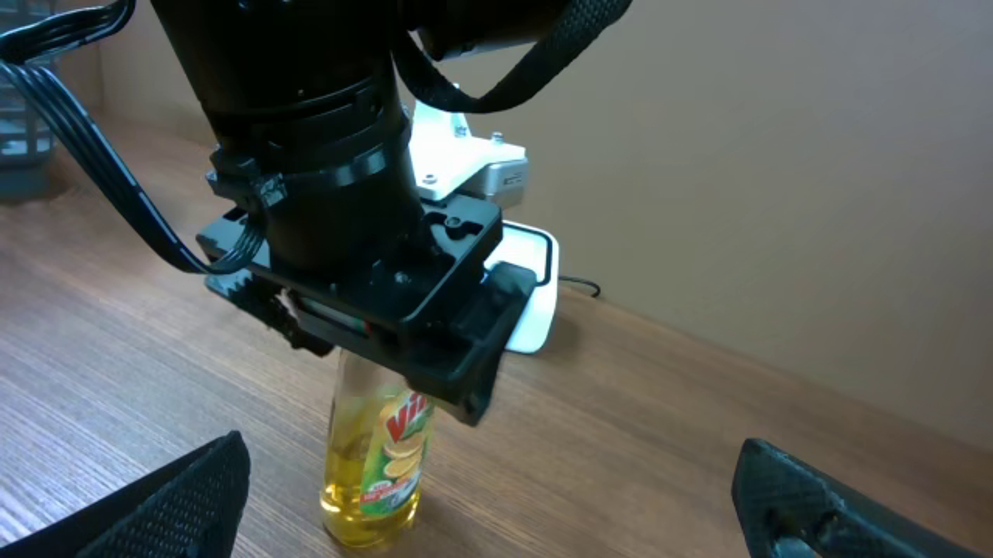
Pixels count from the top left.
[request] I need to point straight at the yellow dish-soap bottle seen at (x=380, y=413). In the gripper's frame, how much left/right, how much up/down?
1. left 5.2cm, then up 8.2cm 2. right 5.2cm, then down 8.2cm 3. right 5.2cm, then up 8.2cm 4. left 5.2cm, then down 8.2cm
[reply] 4
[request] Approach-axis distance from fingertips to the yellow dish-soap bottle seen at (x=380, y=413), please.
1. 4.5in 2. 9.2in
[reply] 1
